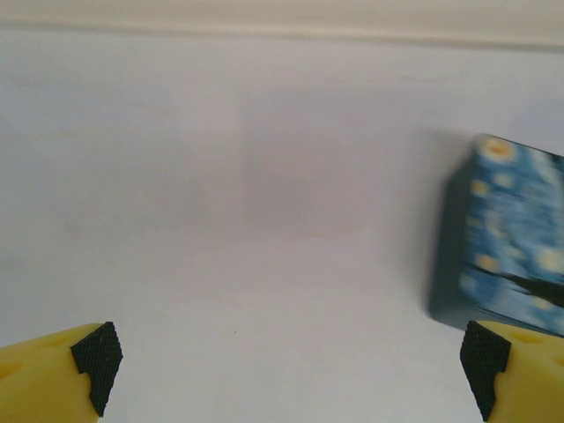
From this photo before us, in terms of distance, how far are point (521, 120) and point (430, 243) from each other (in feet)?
0.751

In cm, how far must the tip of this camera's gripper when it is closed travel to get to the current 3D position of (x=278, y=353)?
23.3

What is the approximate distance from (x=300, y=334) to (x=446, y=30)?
47.2 cm

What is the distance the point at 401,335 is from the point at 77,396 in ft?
0.973

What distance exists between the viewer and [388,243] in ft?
1.173

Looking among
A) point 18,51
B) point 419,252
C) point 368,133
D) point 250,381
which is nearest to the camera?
point 250,381

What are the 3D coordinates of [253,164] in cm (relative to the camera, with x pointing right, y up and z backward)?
(-3.3, 5.3, -39.2)

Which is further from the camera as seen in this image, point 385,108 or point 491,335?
point 385,108

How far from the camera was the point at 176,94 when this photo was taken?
43.2 centimetres

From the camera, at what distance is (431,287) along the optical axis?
33.9 cm

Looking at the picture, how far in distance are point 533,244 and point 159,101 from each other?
0.419 meters

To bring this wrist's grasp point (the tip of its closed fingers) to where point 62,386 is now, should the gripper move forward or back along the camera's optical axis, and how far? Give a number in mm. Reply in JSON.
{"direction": "back", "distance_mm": 21}

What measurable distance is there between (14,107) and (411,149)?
1.566 ft

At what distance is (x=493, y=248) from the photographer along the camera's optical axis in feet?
0.918

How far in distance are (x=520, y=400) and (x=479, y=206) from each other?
0.843 feet

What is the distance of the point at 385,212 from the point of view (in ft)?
1.224

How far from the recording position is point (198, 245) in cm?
34.8

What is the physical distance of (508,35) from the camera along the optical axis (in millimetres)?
503

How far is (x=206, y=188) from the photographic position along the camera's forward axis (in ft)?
1.235

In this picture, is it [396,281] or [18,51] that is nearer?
[396,281]

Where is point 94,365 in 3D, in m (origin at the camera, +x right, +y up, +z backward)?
(-0.046, -0.038, -0.084)

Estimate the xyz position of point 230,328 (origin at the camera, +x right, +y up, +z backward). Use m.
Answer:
(-0.047, -0.107, -0.315)

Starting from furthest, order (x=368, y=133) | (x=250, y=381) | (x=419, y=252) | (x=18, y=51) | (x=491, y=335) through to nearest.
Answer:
(x=18, y=51), (x=368, y=133), (x=419, y=252), (x=250, y=381), (x=491, y=335)

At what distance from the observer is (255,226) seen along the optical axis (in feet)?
1.177

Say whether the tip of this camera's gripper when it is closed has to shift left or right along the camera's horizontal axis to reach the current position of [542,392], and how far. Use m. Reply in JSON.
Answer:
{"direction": "right", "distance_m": 0.048}

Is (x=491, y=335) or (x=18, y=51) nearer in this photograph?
(x=491, y=335)

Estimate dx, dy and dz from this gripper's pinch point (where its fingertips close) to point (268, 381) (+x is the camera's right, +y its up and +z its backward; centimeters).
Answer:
(-1.4, -11.2, -20.4)
